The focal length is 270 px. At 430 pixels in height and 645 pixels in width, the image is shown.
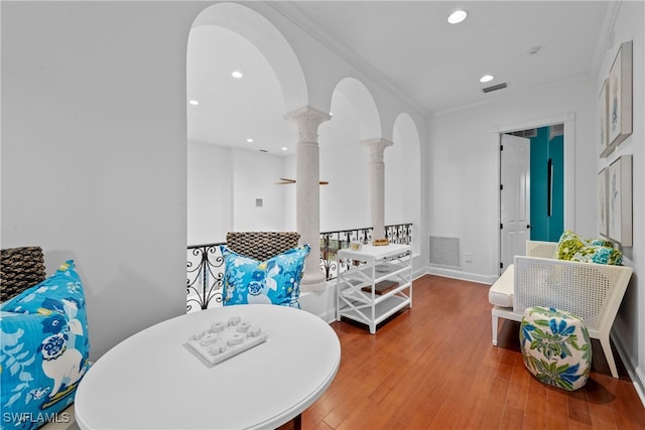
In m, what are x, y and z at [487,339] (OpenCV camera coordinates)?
(1.49, 1.13, 2.44)

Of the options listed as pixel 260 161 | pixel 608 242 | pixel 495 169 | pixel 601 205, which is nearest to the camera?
pixel 608 242

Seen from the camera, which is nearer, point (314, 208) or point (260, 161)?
point (314, 208)

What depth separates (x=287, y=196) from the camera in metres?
8.44

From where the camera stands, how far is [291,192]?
8.21m

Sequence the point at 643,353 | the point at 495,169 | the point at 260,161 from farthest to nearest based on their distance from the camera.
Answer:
1. the point at 260,161
2. the point at 495,169
3. the point at 643,353

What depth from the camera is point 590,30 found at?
2621 mm

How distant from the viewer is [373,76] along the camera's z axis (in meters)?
3.41

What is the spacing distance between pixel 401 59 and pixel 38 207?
11.2 ft

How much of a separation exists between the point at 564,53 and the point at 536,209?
3.06 meters

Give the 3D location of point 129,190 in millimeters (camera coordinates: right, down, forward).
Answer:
(-1075, -135, 1499)

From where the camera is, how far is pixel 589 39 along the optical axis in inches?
108

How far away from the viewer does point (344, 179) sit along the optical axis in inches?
277

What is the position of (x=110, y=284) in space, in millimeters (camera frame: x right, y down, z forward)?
(-1137, 373, 1442)

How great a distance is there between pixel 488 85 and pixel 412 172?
1620 millimetres

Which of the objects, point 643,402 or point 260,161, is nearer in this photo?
point 643,402

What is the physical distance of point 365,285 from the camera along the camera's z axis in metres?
2.71

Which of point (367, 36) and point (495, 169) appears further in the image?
point (495, 169)

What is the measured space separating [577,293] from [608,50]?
8.41ft

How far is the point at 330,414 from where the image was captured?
5.15ft

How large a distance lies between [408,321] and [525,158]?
3.60 m

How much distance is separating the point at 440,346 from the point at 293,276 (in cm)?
153

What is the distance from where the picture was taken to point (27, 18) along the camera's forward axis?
1217 millimetres
